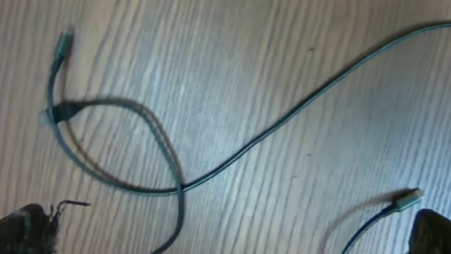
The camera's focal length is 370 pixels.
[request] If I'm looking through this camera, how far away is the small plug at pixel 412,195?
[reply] 0.336 meters
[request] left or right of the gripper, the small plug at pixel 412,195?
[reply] Right
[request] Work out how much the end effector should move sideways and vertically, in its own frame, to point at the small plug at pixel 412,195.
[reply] Right by 0.158 meters, then down by 0.155 meters
